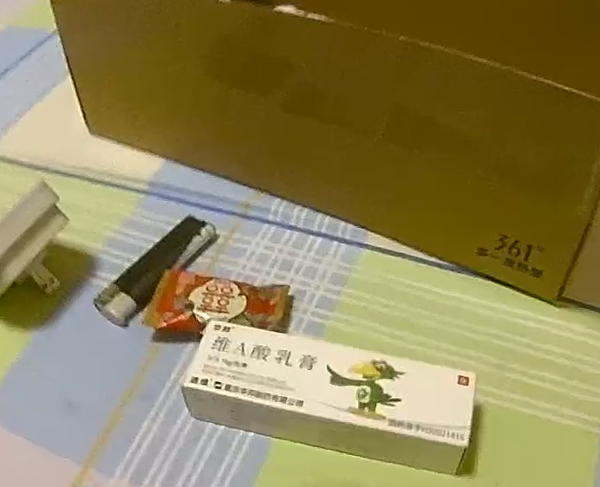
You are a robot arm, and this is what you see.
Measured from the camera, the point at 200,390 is 27.7 cm away.
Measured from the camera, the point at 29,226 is 31.9 cm away.
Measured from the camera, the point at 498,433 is 28.3 cm away.
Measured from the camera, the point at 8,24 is 59.6 cm away.
